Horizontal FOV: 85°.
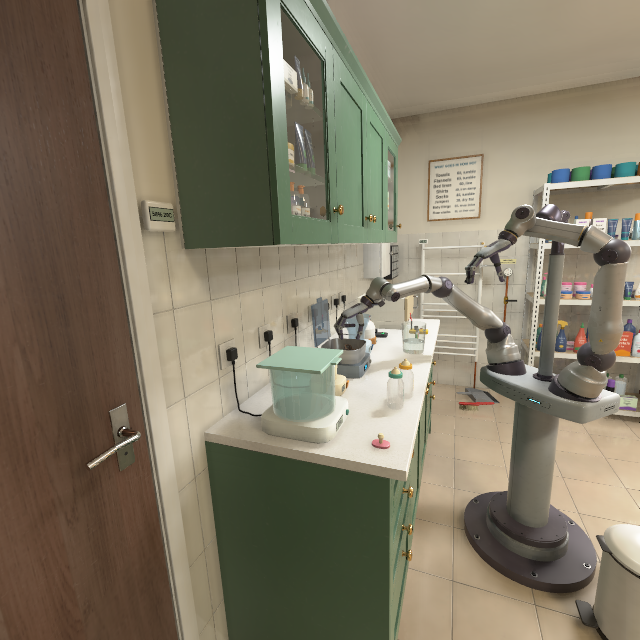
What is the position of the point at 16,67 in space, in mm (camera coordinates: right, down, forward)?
(-507, -421, 576)

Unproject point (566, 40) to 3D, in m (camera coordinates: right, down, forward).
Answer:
(1.442, -1.635, 2.017)

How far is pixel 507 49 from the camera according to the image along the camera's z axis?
208.8 centimetres

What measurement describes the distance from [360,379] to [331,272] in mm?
854

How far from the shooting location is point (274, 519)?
1.01m

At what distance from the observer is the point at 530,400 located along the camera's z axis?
139.3 cm

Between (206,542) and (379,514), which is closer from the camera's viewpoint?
(379,514)

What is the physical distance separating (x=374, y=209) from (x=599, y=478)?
2.07 meters

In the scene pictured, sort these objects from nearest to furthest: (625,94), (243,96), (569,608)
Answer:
(243,96)
(569,608)
(625,94)

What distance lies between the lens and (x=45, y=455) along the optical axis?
640mm

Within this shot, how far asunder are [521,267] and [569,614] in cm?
248.0

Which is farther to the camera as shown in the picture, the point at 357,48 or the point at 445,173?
the point at 445,173

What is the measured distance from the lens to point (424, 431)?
2.07 meters

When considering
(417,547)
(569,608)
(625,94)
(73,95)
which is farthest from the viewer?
(625,94)

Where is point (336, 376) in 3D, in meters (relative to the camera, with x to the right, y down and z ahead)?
(0.061, 0.210, 1.280)

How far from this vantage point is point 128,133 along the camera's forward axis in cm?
77.1

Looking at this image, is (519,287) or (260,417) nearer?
(260,417)

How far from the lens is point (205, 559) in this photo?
1.08 metres

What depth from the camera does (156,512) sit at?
2.922ft

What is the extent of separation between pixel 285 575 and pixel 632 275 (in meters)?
3.33

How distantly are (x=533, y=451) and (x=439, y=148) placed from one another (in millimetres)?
2635

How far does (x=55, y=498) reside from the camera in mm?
659

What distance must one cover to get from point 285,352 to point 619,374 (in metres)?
3.00
